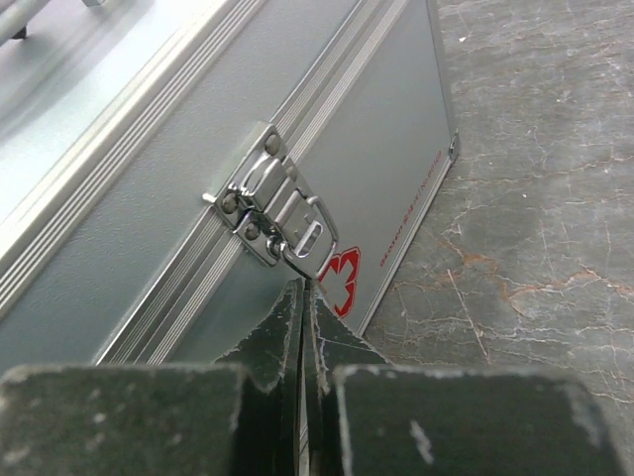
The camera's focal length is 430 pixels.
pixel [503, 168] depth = 239 mm
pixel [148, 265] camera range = 103 mm
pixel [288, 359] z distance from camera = 79 mm
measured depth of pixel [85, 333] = 94 mm
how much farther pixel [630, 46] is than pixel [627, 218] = 53 mm
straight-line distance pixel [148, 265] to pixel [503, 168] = 204 mm
